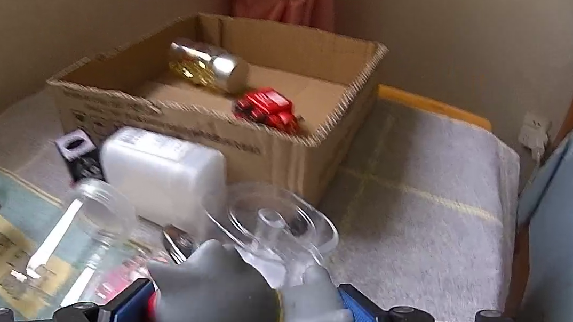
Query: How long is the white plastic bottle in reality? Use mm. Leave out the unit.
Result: 94
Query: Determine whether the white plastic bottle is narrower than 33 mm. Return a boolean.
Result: False
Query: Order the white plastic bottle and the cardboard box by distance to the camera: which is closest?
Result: white plastic bottle
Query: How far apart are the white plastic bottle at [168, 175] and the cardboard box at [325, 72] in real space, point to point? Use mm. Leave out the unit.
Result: 283
